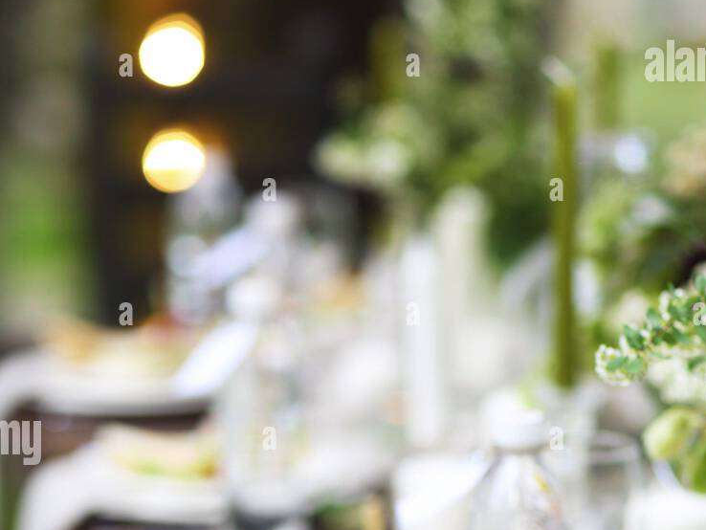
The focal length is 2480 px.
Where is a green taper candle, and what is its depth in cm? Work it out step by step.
Position in the image: (562, 226)
Endpoints: (560, 63), (562, 386)
Size in the image = √((562 − 560)² + (386 − 63)²) = 323 px
True size ≈ 27.6 cm
Depth = focal length × true size / size in the image = 2480 × 27.6 / 323 = 211.9 cm
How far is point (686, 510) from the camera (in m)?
1.752
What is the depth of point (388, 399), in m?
2.712
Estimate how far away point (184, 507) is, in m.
2.331
